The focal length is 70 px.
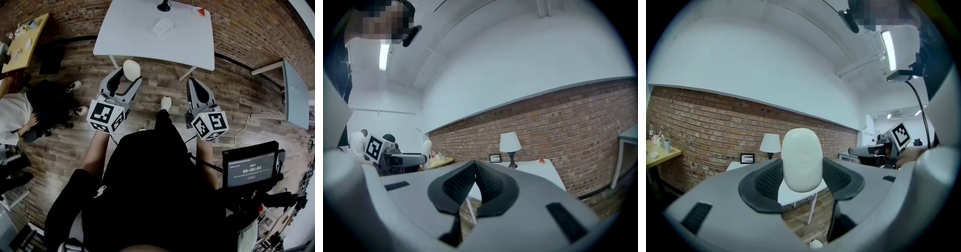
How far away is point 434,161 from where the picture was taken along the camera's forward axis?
1.197m

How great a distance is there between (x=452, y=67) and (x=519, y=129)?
1.662 meters

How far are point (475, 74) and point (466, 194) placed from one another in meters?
1.206

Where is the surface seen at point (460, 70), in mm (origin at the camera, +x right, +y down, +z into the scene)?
(-349, -965, 1129)

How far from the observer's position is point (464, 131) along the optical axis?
3.996ft

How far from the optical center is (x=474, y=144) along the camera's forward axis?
1102mm

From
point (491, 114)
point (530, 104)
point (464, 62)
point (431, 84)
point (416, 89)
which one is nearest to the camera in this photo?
point (530, 104)

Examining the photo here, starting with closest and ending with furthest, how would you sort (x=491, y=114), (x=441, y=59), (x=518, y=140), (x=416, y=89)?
(x=518, y=140)
(x=491, y=114)
(x=441, y=59)
(x=416, y=89)

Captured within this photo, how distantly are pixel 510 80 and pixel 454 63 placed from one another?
1.295 metres

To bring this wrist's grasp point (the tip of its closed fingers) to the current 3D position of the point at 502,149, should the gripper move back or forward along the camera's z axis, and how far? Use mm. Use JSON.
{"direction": "forward", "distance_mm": 568}

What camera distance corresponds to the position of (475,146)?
1088mm

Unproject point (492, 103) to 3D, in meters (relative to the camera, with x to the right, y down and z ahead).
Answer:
(0.138, -0.240, 0.814)

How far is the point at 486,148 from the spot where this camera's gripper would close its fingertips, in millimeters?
926

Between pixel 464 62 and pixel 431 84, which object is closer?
pixel 464 62

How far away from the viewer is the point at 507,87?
0.725 meters

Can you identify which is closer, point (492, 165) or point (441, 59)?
point (492, 165)

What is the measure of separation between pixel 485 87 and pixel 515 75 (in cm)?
38.0

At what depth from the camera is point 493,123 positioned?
3.133 ft

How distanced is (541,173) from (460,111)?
3.815 feet

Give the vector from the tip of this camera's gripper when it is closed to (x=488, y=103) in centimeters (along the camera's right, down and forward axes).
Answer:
(9.8, -30.7, 73.6)

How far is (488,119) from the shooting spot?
992mm

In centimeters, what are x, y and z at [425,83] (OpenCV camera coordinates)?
(-184.0, -140.0, 198.7)

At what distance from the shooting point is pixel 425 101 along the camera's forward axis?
1.961 meters

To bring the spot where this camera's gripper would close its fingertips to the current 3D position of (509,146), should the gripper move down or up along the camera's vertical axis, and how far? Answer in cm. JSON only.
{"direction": "down", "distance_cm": 13.0}

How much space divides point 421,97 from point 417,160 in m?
3.000

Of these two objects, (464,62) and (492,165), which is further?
(464,62)

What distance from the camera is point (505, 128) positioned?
86.7 centimetres
